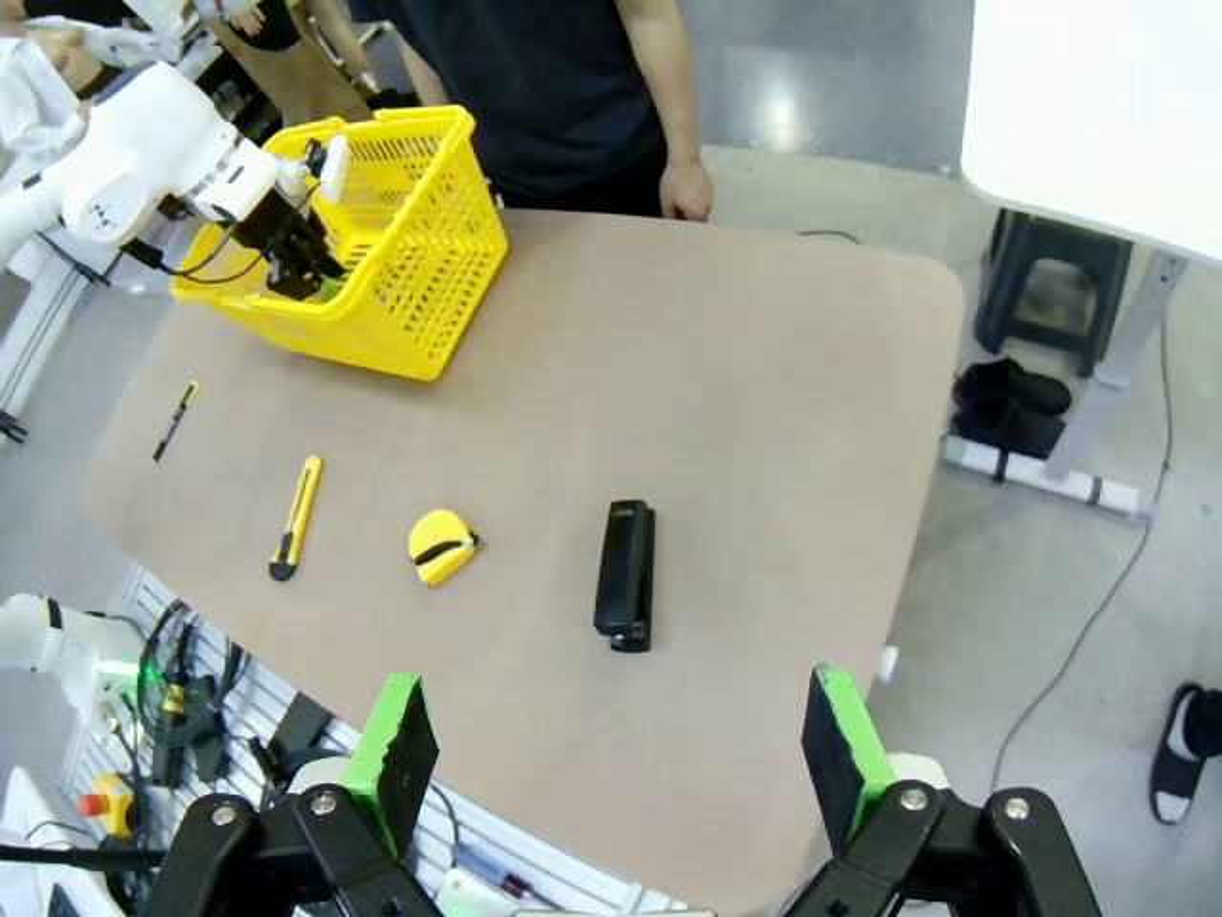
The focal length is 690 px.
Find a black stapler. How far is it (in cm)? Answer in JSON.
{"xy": [625, 574], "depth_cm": 52.5}
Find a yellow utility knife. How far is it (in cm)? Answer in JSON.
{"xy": [287, 558], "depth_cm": 68.5}
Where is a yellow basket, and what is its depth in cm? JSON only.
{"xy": [417, 243], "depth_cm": 60.8}
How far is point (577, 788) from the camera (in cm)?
51.2
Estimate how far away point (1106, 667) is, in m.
1.140
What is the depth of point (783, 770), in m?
0.469
